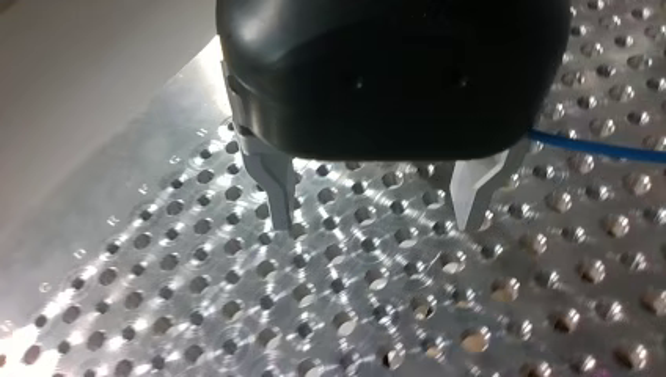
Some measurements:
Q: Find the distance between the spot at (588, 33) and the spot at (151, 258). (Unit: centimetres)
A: It comes to 22.1 cm.
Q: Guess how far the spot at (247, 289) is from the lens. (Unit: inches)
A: Around 7.4 in.
